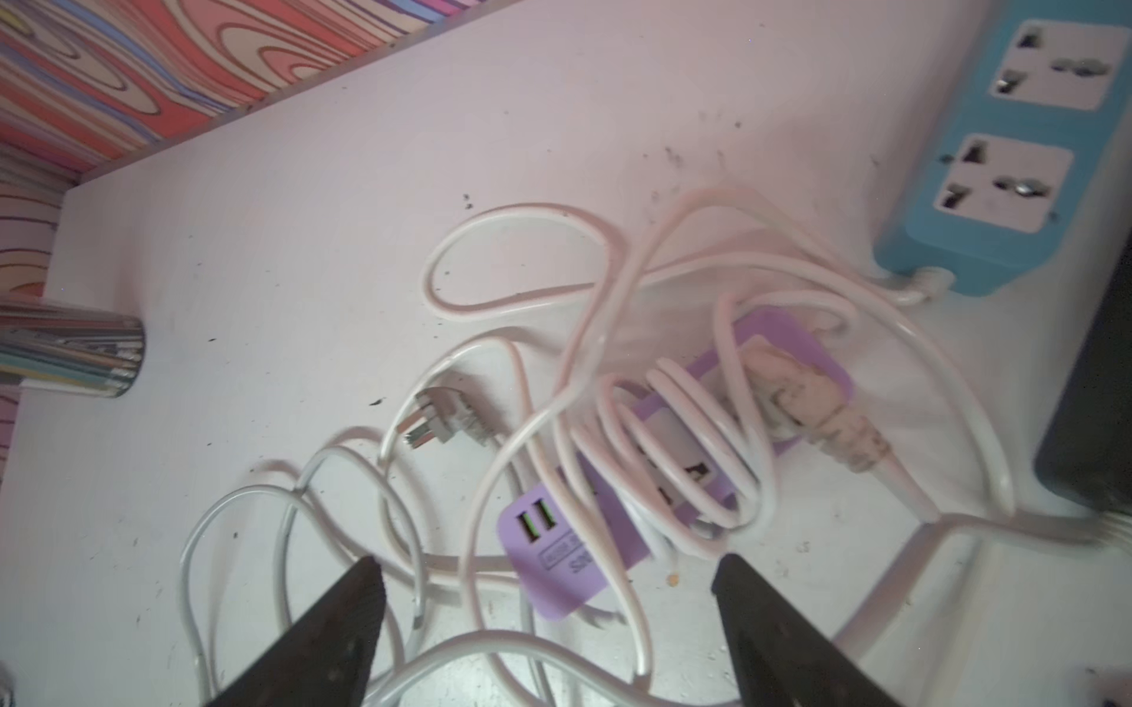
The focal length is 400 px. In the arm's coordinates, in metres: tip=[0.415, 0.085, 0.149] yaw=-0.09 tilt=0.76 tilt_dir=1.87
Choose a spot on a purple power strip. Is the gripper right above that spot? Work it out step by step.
Purple power strip: at (554, 553)
Going straight down, the gripper lands at: (610, 527)
Gap right in the image: about -0.026 m
Gap up in the image: about -0.012 m
Image right, in the arm's axes = (cos(yaw), sin(yaw)) = (cos(-0.09), sin(-0.09)) = (0.996, -0.090)
Image up, in the arm's axes = (-sin(yaw), cos(yaw)) = (0.090, 0.996)
Move = gap right * image right + gap up * image up = -0.026 * (0.996, -0.090) + (-0.012) * (0.090, 0.996) = (-0.027, -0.010) m
New position = tip + move = (0.415, 0.085) + (-0.027, -0.010) = (0.388, 0.075) m
Length of the move = sqrt((-0.027)^2 + (-0.010)^2) = 0.029 m
Lined up (within 0.02 m)? 0.029 >= 0.02, so no
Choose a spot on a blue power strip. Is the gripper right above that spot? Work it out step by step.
Blue power strip: at (1003, 153)
Going straight down, the gripper lands at: (610, 527)
Gap right in the image: about 0.165 m
Gap up in the image: about 0.144 m
Image right, in the arm's axes = (cos(yaw), sin(yaw)) = (cos(-0.09), sin(-0.09)) = (0.996, -0.090)
Image up, in the arm's axes = (-sin(yaw), cos(yaw)) = (0.090, 0.996)
Move = gap right * image right + gap up * image up = 0.165 * (0.996, -0.090) + 0.144 * (0.090, 0.996) = (0.177, 0.129) m
New position = tip + move = (0.415, 0.085) + (0.177, 0.129) = (0.592, 0.214) m
Length of the move = sqrt(0.177^2 + 0.129^2) = 0.219 m
Lined up (within 0.02 m)? 0.219 >= 0.02, so no
